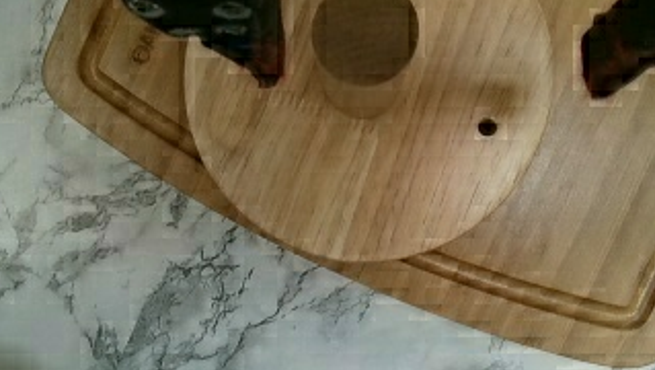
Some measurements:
straight-line distance the surface at (x=9, y=165) to the surface at (x=146, y=87)	0.083 meters.
straight-line distance the surface at (x=348, y=288) to the surface at (x=407, y=216)	0.059 meters.
straight-line distance the surface at (x=239, y=109) to the surface at (x=280, y=183)	0.033 meters.
nearer to lens (the surface at (x=280, y=183) / the surface at (x=348, y=288))	The surface at (x=280, y=183).
depth reading for the surface at (x=146, y=87)	0.276 meters.
farther target (the surface at (x=407, y=216), the surface at (x=113, y=257))	The surface at (x=113, y=257).
